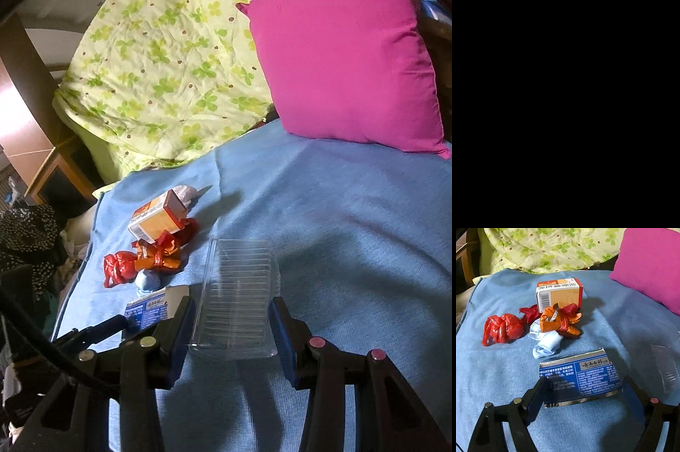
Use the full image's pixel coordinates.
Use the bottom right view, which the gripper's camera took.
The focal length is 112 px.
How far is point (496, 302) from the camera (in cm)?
28.7
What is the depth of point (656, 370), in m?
0.167
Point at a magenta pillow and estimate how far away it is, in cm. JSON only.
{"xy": [660, 266], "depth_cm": 24.1}
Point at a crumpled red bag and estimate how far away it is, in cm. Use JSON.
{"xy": [501, 329], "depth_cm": 16.7}
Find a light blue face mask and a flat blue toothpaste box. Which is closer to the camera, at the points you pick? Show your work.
Light blue face mask: at (546, 345), depth ≈ 15.0 cm
Flat blue toothpaste box: at (583, 378), depth ≈ 11.8 cm
Comparison: 11.8 < 15.0
Answer: flat blue toothpaste box
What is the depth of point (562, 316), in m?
0.171
